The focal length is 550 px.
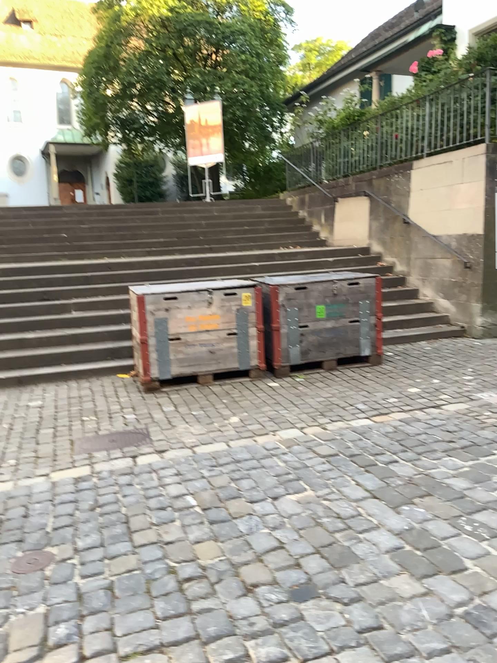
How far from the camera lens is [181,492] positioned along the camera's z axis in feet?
9.88

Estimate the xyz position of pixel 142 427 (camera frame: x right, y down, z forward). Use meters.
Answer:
(-0.78, 0.77, 4.09)

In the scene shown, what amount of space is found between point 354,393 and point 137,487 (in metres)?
2.28

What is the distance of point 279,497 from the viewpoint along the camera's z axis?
2.91 m

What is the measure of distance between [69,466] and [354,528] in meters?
1.85

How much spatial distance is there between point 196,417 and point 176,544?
181 centimetres

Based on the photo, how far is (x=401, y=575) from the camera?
2.16 m

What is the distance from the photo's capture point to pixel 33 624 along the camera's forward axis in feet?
6.57

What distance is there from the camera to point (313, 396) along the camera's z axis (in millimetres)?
4742

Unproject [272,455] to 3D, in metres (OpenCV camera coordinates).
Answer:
(0.15, 0.83, 3.47)

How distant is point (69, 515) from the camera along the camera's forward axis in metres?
2.83

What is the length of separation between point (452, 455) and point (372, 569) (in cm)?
133

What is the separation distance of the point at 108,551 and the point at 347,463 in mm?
1471

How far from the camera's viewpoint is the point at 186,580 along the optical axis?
220 cm

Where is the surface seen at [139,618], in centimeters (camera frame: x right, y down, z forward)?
(-39, 107, 201)

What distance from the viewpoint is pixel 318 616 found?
6.41 feet

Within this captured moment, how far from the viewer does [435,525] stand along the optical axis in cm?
251
